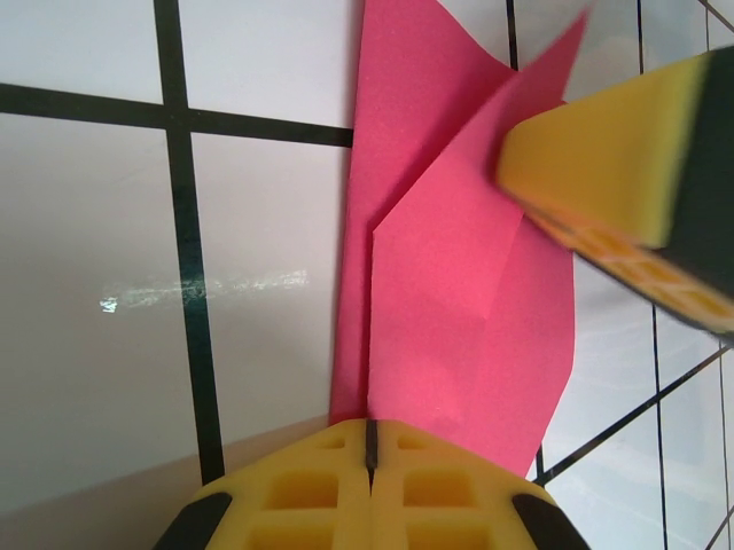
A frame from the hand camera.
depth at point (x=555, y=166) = 10 centimeters
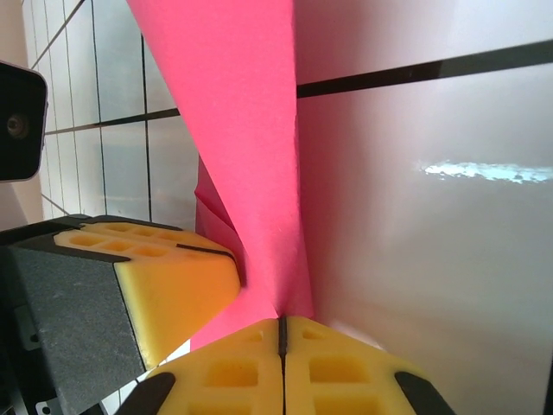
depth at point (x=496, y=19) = 7 centimeters
